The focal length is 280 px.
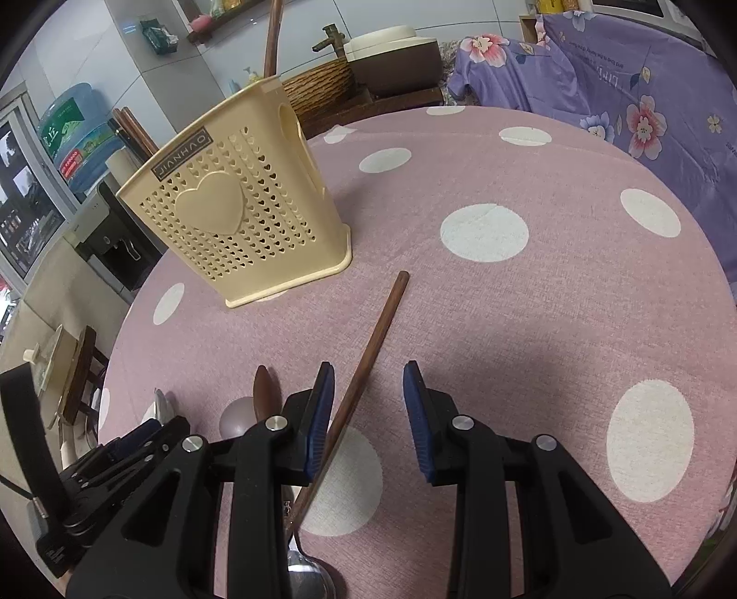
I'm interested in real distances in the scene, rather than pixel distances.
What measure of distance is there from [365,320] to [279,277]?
0.089 meters

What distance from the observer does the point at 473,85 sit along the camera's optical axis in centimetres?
50.2

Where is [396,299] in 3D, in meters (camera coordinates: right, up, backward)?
(0.018, -0.001, -0.188)

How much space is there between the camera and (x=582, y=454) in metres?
0.093

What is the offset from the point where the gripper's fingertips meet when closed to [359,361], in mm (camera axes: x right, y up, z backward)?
(-7, -3, -43)

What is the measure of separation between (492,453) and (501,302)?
117mm

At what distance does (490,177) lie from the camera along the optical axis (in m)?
0.243

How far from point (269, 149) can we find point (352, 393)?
0.501 ft

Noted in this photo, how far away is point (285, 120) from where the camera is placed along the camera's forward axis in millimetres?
150

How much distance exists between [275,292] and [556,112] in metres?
0.798

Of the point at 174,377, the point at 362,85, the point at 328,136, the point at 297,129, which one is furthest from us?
the point at 362,85

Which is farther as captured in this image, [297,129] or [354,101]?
[354,101]

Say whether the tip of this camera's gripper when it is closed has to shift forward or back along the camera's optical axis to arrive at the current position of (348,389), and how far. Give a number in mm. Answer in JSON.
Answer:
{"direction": "forward", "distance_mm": 33}

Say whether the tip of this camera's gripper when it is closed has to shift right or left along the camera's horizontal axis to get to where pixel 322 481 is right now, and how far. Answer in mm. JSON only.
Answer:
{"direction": "left", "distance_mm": 27}

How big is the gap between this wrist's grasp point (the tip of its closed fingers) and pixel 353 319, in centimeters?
6.9

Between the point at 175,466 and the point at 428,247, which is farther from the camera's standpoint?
the point at 428,247

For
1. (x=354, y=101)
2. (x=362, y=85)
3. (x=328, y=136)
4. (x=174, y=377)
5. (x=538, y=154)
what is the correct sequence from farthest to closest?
(x=354, y=101) > (x=362, y=85) > (x=328, y=136) > (x=538, y=154) > (x=174, y=377)

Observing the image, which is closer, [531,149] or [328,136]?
[531,149]

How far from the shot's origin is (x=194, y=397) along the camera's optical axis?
0.199 metres

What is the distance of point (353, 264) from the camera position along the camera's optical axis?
0.228m

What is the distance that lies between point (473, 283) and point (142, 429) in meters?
0.280

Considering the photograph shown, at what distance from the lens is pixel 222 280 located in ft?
0.746

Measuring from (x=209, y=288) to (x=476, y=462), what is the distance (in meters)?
0.317

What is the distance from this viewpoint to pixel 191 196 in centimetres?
15.6

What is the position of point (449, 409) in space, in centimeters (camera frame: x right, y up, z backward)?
(2.7, -3.7, -8.6)

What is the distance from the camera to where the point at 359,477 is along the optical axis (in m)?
0.128

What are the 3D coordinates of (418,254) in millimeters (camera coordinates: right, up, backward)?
(37, 33, -211)
